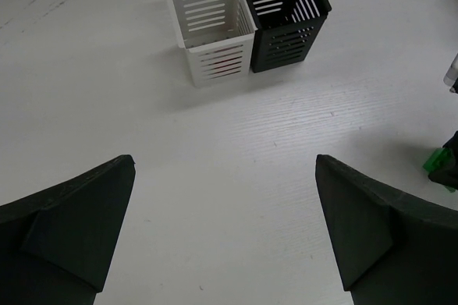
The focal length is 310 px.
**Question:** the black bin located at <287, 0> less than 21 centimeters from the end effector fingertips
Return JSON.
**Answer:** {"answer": false}

